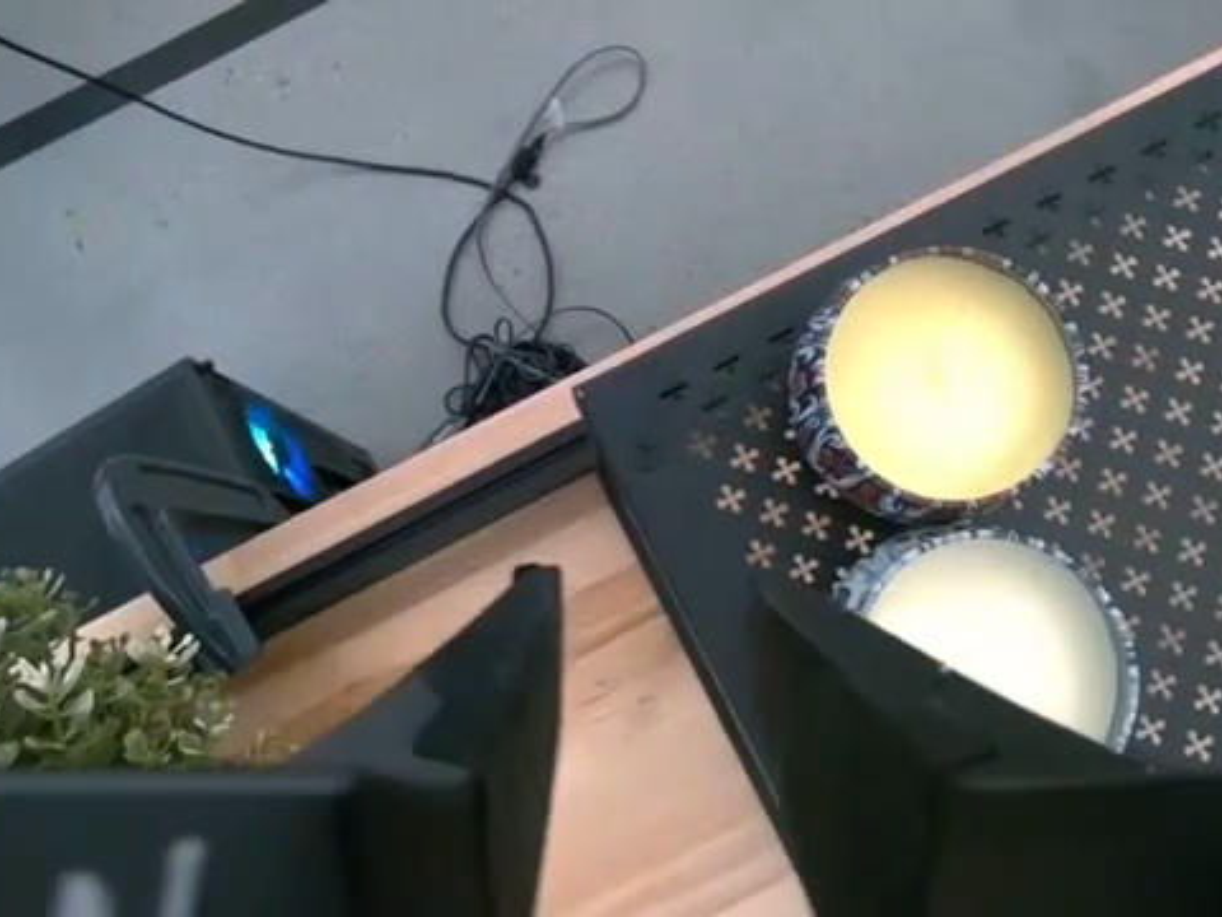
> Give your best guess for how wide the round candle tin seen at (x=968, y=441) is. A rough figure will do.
Approx. 0.06 m
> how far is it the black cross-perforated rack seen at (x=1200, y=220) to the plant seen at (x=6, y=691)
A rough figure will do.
Approx. 0.33 m
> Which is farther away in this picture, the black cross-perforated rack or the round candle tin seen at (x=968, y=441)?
The black cross-perforated rack
